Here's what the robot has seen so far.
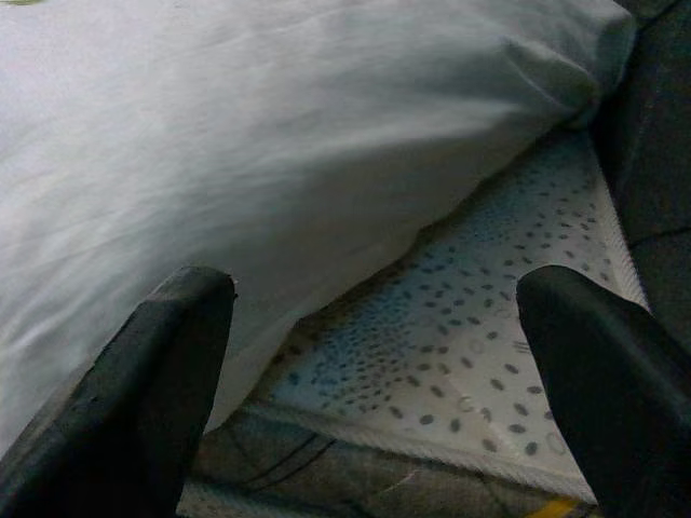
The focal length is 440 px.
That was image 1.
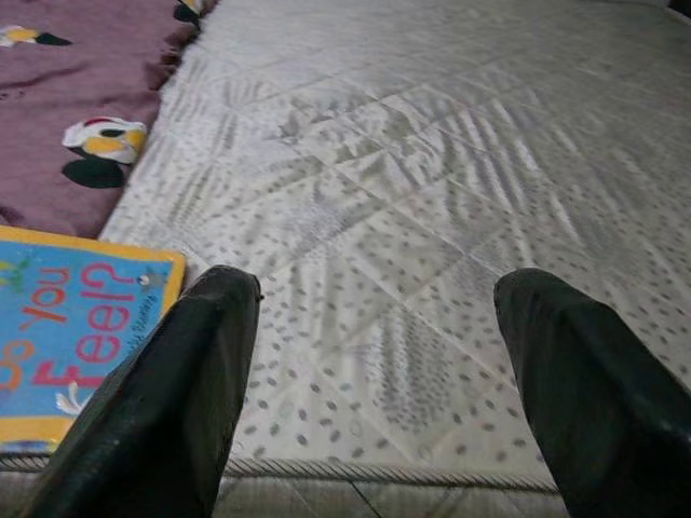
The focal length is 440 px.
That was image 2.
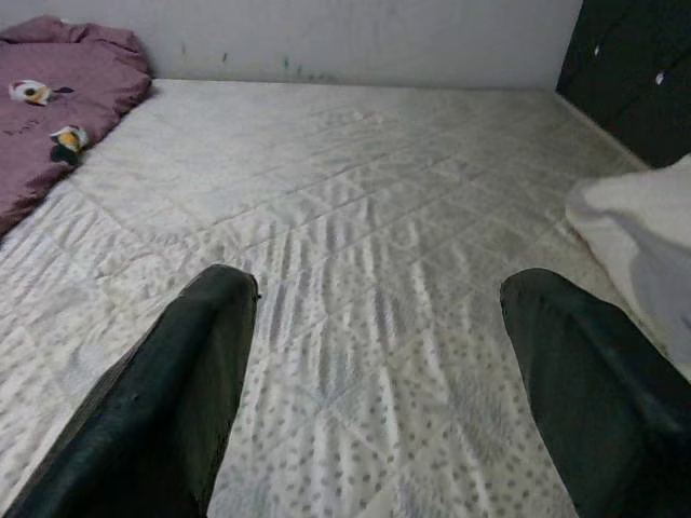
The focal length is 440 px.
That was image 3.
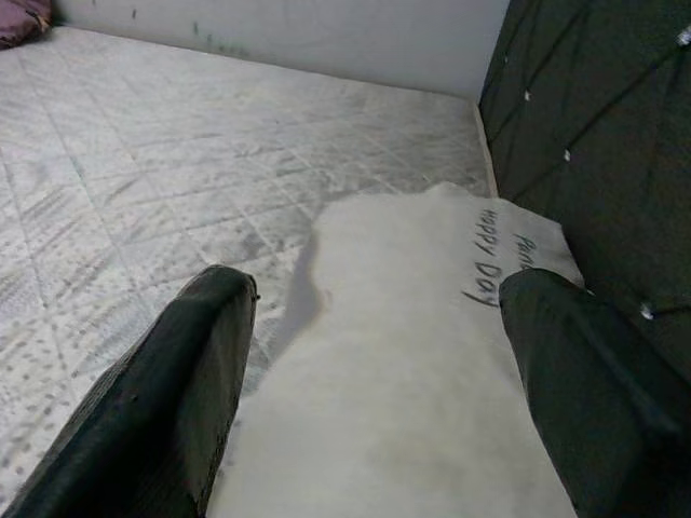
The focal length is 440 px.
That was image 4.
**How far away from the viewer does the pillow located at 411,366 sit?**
Approximately 31.0 cm.

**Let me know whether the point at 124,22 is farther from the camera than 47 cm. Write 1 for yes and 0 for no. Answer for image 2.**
1

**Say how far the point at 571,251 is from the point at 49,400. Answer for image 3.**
My estimate is 76.0 cm.

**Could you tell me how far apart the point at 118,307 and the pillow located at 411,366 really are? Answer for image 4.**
Looks like 39.5 cm.

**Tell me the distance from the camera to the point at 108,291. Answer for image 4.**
55.1 cm or so.

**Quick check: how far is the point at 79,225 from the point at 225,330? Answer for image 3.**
I'd say 78.5 cm.

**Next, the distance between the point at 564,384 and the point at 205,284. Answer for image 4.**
It's about 6.9 cm.

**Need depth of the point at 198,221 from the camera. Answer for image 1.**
The camera is 15.6 cm from the point at 198,221.

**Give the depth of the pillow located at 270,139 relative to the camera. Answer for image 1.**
About 17.9 cm from the camera.

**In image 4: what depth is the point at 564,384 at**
I'd say 7.8 cm.

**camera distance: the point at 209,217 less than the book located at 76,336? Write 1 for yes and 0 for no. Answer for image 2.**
0

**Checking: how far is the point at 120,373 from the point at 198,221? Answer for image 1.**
The distance is about 10.1 cm.

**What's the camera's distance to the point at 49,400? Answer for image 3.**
Close to 47.8 cm.

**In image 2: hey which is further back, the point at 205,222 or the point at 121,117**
The point at 121,117 lies farther out.

